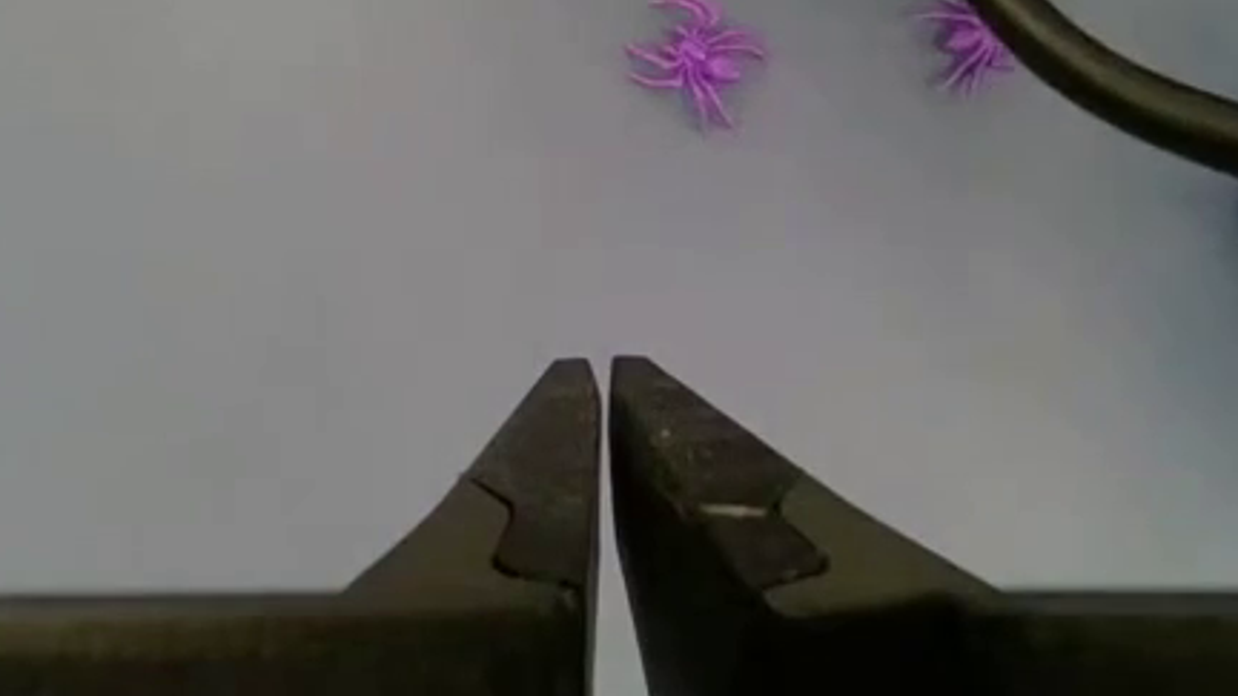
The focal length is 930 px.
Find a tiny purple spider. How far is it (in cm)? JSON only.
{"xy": [978, 64], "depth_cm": 22.6}
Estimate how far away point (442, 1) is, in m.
0.204
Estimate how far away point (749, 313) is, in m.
0.217
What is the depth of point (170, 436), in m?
0.195
